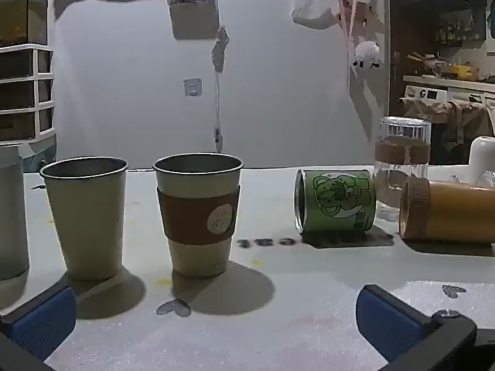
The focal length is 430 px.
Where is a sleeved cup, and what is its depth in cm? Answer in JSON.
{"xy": [198, 214], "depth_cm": 36.1}
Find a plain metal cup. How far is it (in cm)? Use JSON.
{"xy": [85, 217], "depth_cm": 35.8}
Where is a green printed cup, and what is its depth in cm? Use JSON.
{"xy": [336, 200], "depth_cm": 44.8}
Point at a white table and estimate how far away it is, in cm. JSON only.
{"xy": [217, 348], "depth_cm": 28.5}
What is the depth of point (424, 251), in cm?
42.0
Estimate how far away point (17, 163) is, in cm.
37.0
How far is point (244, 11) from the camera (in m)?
1.259
